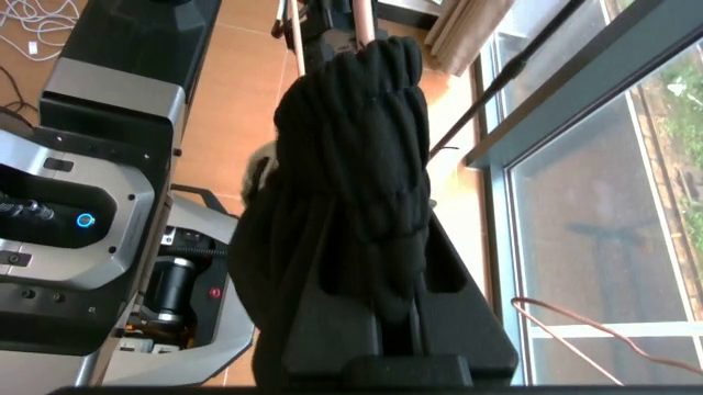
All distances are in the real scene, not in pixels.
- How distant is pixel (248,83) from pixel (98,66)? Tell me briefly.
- The distance from pixel (98,66) to pixel (248,83) is 1253 mm.
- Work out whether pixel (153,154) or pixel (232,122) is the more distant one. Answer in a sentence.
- Given pixel (153,154) and pixel (232,122), the farther one from the lens is pixel (232,122).
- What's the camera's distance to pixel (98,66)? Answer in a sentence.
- The estimated depth of pixel (98,66) from the camera is 432 mm.
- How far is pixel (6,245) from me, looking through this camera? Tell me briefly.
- The depth of pixel (6,245) is 354 mm.
